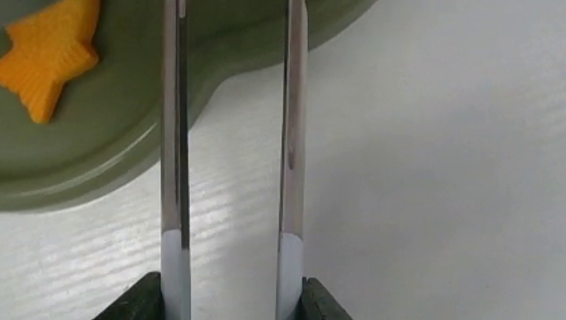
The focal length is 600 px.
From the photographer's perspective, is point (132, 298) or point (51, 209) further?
point (51, 209)

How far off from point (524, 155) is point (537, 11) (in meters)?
0.05

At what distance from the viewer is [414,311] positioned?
0.684 feet

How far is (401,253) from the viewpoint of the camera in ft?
0.69

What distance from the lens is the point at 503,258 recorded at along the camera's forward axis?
21.0 centimetres

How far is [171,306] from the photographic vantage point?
12.5 cm

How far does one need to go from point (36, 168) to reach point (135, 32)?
0.06 metres

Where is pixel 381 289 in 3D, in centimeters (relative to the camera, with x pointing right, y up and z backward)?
(3.5, -4.6, -20.9)

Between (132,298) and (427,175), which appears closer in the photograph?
(132,298)

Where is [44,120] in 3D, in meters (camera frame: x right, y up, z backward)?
(-0.084, 0.014, -0.207)

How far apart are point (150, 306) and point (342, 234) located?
10.8 centimetres

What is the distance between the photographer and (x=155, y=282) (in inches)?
5.15

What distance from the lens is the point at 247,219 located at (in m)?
0.21

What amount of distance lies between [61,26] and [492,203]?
0.16 m

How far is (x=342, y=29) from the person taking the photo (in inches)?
8.61

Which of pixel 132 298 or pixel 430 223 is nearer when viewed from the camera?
pixel 132 298

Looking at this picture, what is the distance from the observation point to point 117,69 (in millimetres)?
211

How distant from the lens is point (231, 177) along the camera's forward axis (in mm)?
214

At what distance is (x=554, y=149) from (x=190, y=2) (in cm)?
13.6

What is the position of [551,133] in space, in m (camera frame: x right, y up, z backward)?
(0.094, 0.009, -0.213)

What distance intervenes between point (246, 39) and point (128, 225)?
3.09 inches
